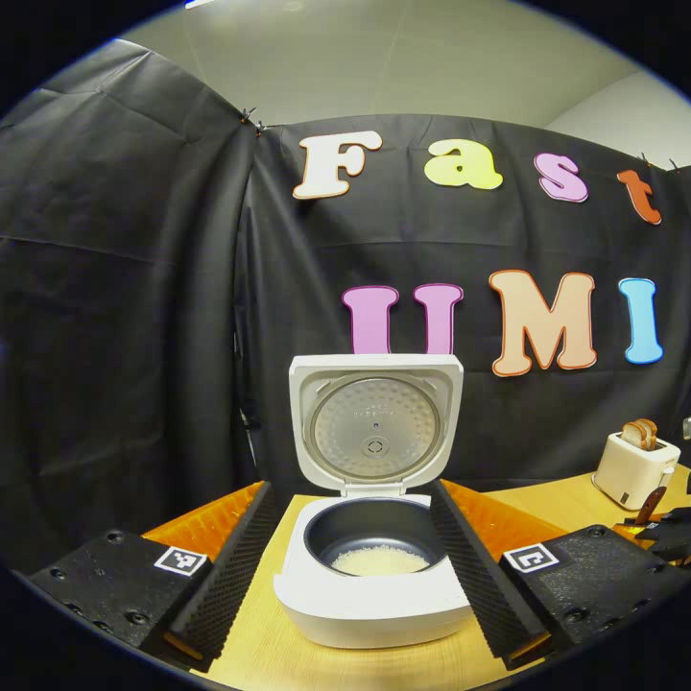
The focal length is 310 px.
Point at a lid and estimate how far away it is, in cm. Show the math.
Location: (375, 401)
Opposite edges: (293, 424), (455, 424)
Apparent size = 455 − 293 = 162 px
Actual size ≈ 22.6 cm
Distance = focal length × actual size / apparent size = 310 × 22.6 / 162 = 43.2 cm
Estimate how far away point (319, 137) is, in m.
0.803
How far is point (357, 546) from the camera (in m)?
0.400
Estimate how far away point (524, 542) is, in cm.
7.5
